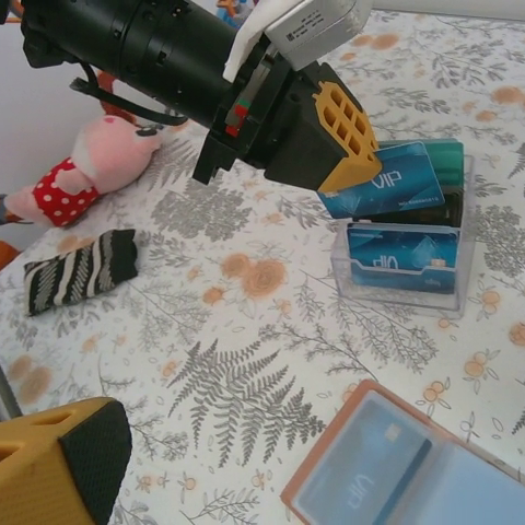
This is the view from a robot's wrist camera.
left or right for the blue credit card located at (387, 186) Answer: Right, judging by the image.
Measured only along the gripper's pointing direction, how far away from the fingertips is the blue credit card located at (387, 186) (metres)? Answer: 0.21m or so.
